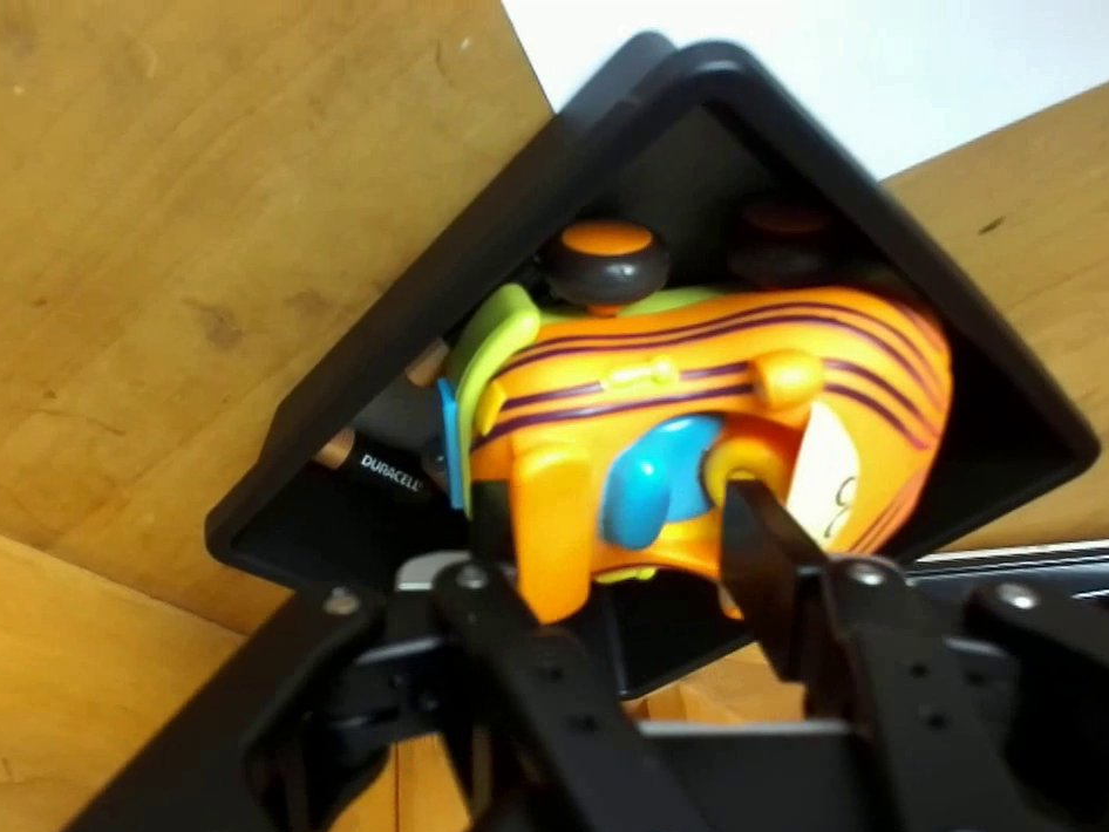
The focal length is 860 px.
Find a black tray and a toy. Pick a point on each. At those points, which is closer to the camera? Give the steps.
Black tray: pixel (319, 534), depth ≈ 24.5 cm
Toy: pixel (637, 394), depth ≈ 17.2 cm
Compare the depths: 17.2 < 24.5
Closer: toy
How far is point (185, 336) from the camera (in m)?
0.233
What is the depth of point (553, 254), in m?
0.174
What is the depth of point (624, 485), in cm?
18.0
